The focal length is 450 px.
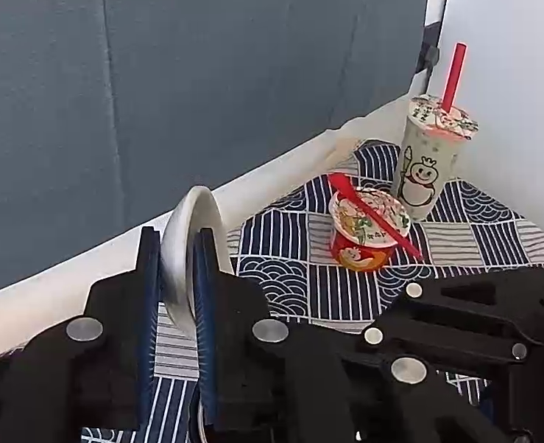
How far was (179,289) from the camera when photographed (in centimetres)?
11.8

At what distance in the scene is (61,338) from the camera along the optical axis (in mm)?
75

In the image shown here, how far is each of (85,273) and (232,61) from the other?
0.848 ft

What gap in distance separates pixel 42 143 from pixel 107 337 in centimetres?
29.8

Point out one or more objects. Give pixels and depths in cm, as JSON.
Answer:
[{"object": "small red cup", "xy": [366, 231], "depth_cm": 45.9}, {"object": "red straw", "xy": [453, 77], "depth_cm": 46.0}]

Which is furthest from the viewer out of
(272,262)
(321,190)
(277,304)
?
(321,190)

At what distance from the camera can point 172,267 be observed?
117 mm

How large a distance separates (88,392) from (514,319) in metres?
0.156

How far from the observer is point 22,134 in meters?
0.304

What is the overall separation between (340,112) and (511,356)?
21.16 inches

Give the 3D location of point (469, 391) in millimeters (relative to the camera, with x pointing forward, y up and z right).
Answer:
(388, -169, 195)

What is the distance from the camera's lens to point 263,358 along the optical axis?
0.080 meters

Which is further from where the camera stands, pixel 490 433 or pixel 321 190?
pixel 321 190

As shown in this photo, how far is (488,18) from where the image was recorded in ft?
2.260

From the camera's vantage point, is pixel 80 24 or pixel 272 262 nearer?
pixel 80 24

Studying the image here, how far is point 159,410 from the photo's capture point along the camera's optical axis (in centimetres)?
34.8

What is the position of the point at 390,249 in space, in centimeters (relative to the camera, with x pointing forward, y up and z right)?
(46.1, -3.2, 12.3)

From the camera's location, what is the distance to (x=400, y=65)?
0.712 metres
